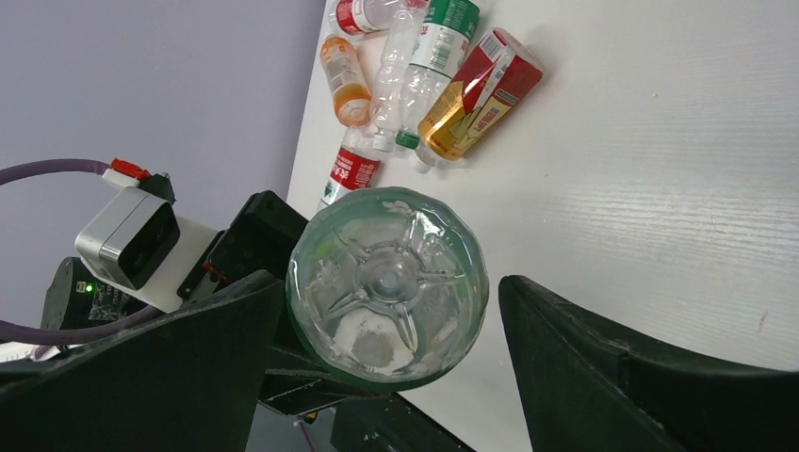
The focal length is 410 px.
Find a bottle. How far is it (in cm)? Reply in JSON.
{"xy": [336, 54], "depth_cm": 69.5}
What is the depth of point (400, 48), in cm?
54.3
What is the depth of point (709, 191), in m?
0.309
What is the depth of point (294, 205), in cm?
86.1
